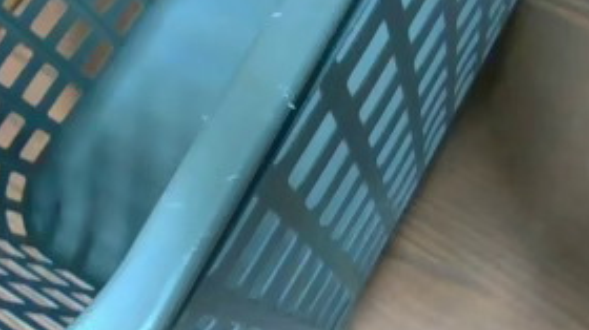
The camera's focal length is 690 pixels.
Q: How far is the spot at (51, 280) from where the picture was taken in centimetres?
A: 39.5 centimeters
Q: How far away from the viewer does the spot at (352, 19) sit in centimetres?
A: 15.6 centimeters
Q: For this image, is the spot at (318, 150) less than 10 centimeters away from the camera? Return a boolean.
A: False
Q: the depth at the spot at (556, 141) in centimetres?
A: 40.1 centimeters
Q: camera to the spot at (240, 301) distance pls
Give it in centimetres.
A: 21.8 centimeters
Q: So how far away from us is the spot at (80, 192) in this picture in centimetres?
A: 45.8 centimeters
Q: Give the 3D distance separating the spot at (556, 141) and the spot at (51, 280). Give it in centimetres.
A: 30.3 centimeters
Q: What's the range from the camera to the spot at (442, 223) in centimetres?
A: 40.4 centimeters
